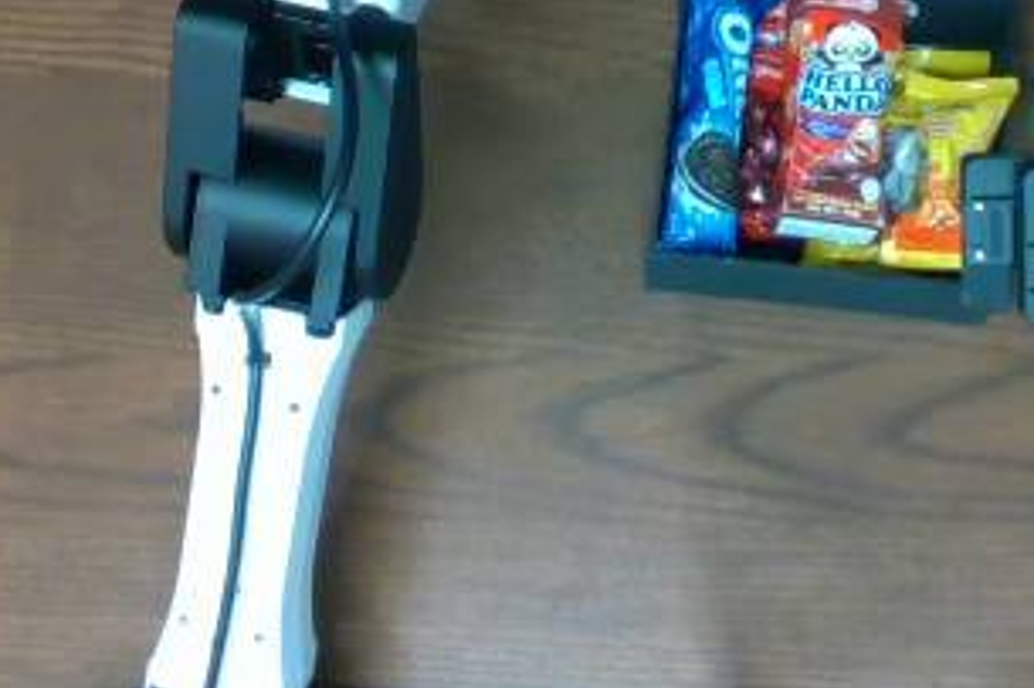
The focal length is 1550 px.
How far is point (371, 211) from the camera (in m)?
0.61
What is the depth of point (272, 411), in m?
0.65
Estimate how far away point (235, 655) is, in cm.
67.2
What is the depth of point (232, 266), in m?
0.64
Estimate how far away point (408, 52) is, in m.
0.60
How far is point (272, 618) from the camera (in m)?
0.67
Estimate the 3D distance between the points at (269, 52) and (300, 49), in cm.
1.5
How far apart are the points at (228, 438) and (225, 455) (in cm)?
0.8
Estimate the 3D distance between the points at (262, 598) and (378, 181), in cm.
19.9
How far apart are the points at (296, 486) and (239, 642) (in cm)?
7.4
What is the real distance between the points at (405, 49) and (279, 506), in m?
0.21
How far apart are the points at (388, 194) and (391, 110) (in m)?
0.04
